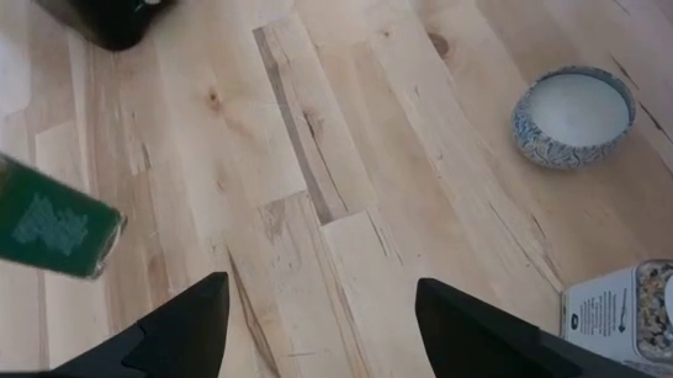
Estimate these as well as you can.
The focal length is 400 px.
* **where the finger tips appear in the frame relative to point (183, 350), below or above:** above
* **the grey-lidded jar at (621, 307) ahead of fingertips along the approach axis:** 2.2 inches
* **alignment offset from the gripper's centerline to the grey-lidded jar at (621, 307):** right 5.4 inches and down 1.6 inches
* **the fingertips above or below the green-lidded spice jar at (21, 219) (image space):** below
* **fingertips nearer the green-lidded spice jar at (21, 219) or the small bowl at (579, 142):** the green-lidded spice jar
